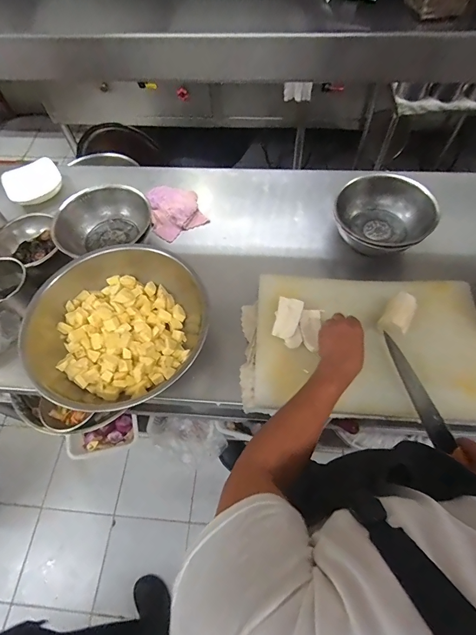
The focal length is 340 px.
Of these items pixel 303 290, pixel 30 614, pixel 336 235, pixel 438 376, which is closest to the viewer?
pixel 438 376

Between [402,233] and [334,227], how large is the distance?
0.166 m

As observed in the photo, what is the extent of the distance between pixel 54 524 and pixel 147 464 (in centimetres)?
40.9

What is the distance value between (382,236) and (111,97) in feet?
5.919

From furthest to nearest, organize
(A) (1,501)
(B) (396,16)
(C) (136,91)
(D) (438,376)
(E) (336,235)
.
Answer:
(C) (136,91)
(A) (1,501)
(E) (336,235)
(D) (438,376)
(B) (396,16)

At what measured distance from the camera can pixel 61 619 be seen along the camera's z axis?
125.6 cm

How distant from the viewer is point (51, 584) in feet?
4.296

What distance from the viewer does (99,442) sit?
118.1 cm

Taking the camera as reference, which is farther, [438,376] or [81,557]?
[81,557]

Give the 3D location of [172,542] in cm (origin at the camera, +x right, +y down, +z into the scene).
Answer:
(-25.3, 87.4, 133.0)

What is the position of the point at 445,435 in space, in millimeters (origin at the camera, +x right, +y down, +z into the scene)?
(344, 196, 568)

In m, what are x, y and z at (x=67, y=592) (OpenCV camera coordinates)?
(-0.651, 1.052, 1.310)

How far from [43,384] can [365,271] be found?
0.739 metres

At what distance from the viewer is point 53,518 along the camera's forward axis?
4.548 feet

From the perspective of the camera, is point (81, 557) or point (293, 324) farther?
point (81, 557)

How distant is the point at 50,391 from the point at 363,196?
808 millimetres

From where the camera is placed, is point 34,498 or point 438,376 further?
point 34,498

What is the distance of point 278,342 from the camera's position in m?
0.696

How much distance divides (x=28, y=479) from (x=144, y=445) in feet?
1.583

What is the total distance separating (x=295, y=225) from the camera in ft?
2.947

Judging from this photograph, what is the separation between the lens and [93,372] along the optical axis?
661 mm

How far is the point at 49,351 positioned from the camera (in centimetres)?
68.1

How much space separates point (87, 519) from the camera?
1.403 metres
